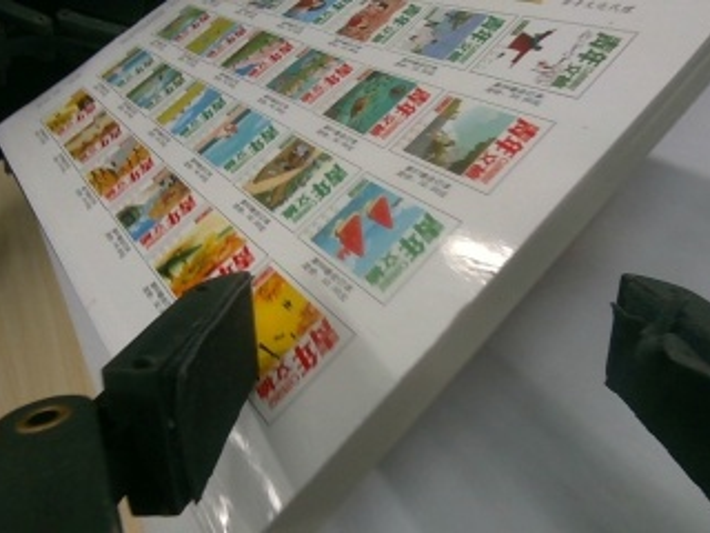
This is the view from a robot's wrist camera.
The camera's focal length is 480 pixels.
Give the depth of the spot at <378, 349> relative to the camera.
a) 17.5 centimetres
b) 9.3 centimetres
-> b)
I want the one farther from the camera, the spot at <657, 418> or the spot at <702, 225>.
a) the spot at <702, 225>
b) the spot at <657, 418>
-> a)
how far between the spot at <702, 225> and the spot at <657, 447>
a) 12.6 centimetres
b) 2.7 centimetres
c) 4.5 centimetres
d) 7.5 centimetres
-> d)
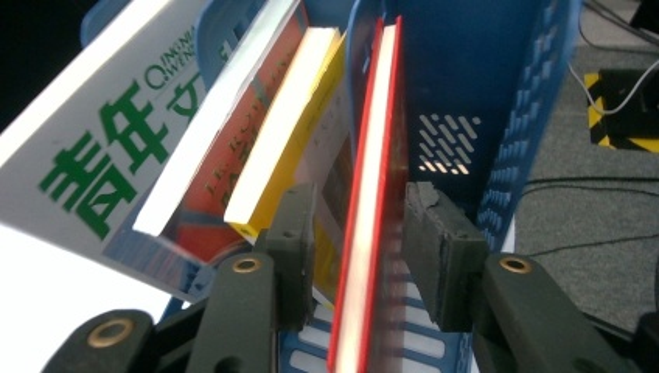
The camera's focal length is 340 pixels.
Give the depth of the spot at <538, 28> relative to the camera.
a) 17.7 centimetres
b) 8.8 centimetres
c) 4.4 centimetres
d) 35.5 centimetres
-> a)
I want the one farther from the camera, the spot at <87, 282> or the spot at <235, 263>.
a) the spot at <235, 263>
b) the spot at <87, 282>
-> b)
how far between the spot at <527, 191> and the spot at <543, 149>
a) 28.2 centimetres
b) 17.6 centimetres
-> b)
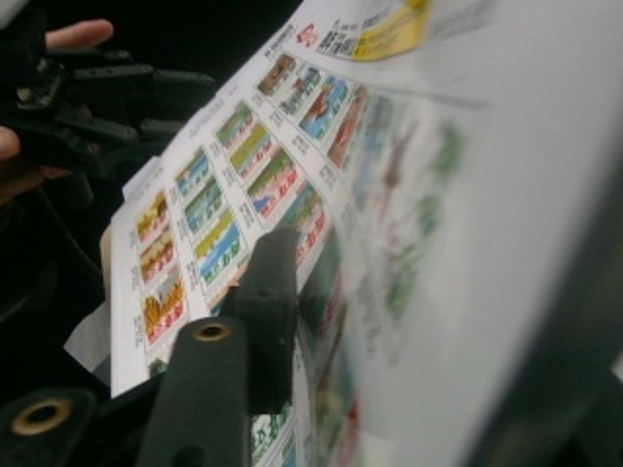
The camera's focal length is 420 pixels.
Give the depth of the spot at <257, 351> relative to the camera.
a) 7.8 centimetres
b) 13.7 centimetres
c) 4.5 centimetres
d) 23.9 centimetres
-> a)
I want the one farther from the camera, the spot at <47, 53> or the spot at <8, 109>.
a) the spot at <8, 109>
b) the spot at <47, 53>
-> b)
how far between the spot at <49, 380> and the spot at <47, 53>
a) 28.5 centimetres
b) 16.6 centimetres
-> a)
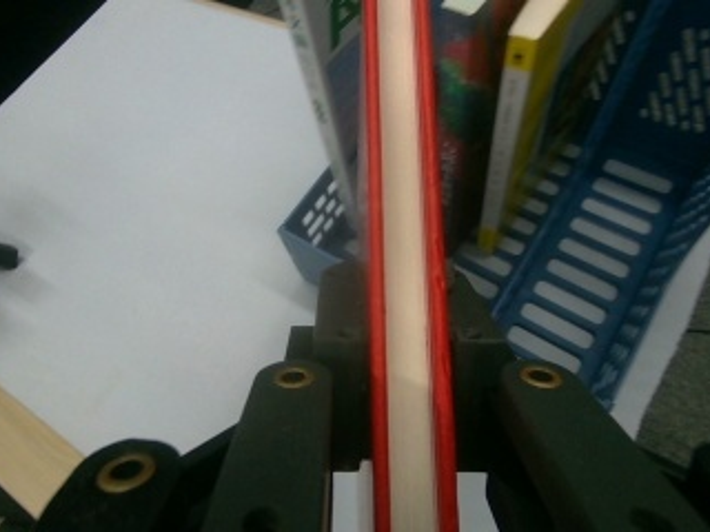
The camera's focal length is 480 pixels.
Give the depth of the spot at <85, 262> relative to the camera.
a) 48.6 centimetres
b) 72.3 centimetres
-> a)
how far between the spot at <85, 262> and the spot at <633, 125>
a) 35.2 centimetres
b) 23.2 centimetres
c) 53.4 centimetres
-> c)
